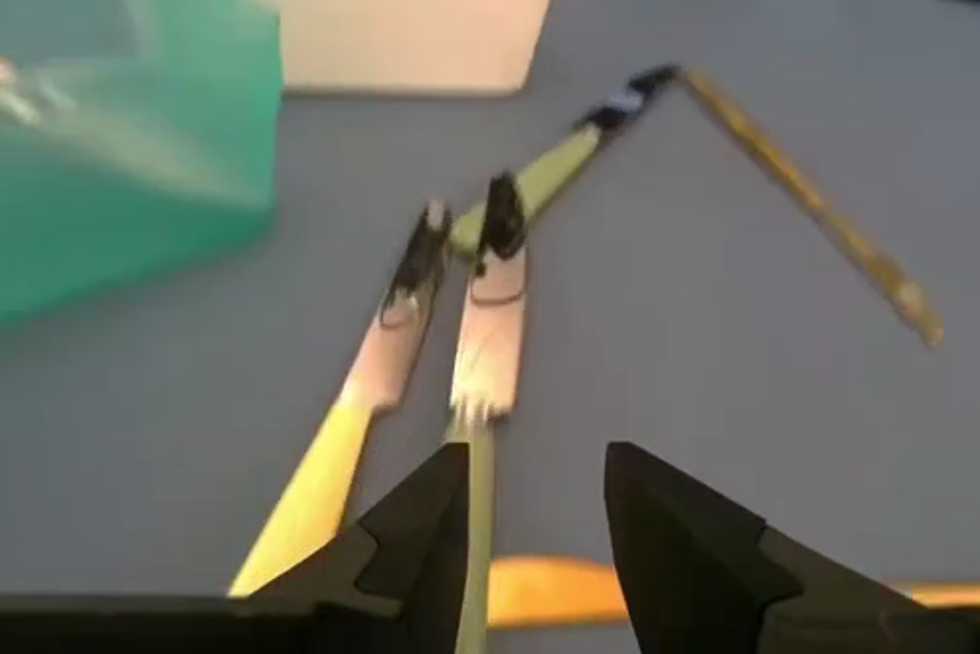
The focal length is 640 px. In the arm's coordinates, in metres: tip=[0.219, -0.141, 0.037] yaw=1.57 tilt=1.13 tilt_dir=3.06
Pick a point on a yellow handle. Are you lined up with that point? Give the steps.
Yellow handle: at (305, 518)
Going straight down, the gripper lands at: (484, 592)
Error right in the picture ≈ -0.042 m
Error up in the picture ≈ 0.010 m
Picture right, in the arm's axes = (cos(yaw), sin(yaw)) = (cos(1.57), sin(1.57)) = (0.001, 1.000)
Picture up, in the arm's axes = (-sin(yaw), cos(yaw)) = (-1.000, 0.001)
Move = error right × picture right + error up × picture up = -0.042 × (0.001, 1.000) + 0.010 × (-1.000, 0.001) = (-0.010, -0.042) m
Goal = tip + move = (0.219, -0.141) + (-0.010, -0.042) = (0.209, -0.183) m
Length of the move = √((-0.010)² + (-0.042)²) = 0.043 m
Lined up (within 0.02 m)? 0.043 ≥ 0.02, so no
